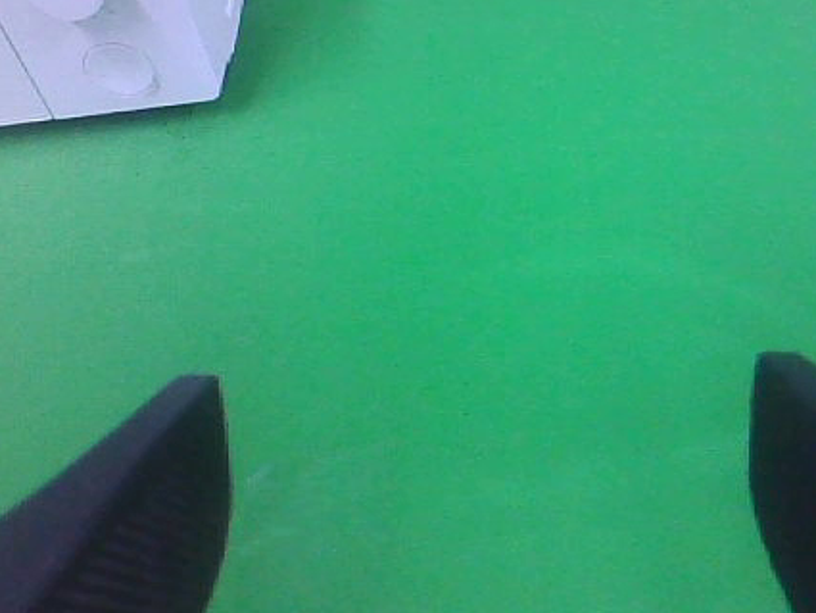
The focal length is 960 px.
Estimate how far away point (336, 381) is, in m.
0.418
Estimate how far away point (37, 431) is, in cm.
41.6
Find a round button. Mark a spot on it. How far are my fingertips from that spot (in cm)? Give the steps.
Where the fingertips would meet: pixel (476, 428), depth ≈ 12.0 cm
Round button: pixel (118, 68), depth ≈ 50.5 cm
Ahead = object depth - fingertip depth = 50.5 - 12.0 = 38.5 cm
Right of the fingertips ≈ -18.7 cm
Down from the fingertips ≈ -8.9 cm
Distance = √(ahead² + right² + down²) = √(38.5² + (-18.7)² + (-8.9)²) = 43.7 cm
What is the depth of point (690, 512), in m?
0.366
